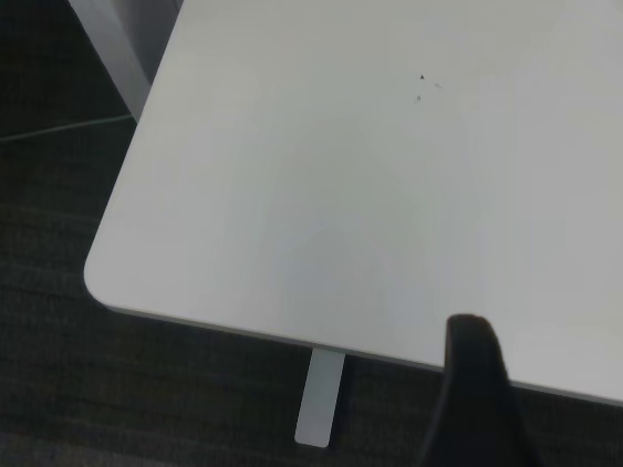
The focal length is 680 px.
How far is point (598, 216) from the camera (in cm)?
51.0
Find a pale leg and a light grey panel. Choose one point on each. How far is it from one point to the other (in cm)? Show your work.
Pale leg: at (320, 394), depth: about 138.7 cm
Light grey panel: at (116, 14), depth: about 56.3 cm
Offset in the image plane: about 55.2 cm
Depth offset = 138.7 - 56.3 = 82.4 cm
Distance = sqrt(offset in the image plane^2 + depth offset^2) = sqrt(55.2^2 + 82.4^2) = 99.2 cm
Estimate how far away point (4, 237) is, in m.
1.557
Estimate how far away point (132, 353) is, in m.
1.437
